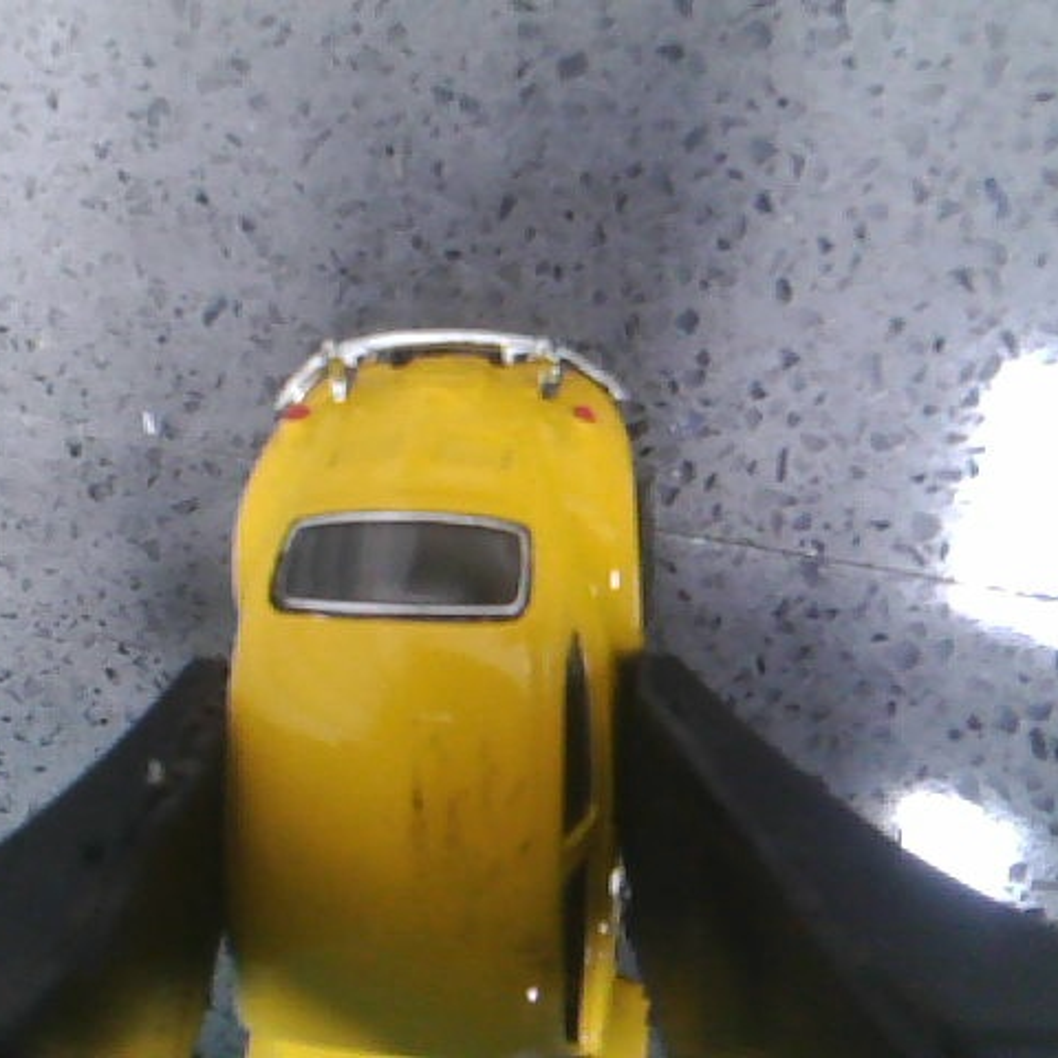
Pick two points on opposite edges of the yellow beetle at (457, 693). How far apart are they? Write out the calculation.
True span ≈ 3.7 cm
Edge pixels: (230, 696), (616, 692)
Span in pixels = √((616 − 230)² + (696 − 692)²) = 386 px
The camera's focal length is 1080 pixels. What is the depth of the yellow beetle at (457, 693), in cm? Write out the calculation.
Distance = focal length × true span ÷ span in pixels = 1080 × 3.7 ÷ 386 = 10.4 cm
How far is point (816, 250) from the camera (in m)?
0.125
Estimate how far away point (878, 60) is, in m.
0.122
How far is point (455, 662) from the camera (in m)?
0.096
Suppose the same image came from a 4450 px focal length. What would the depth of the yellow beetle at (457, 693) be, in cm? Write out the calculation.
Distance = focal length × true span ÷ span in pixels = 4450 × 3.7 ÷ 386 = 42.7 cm
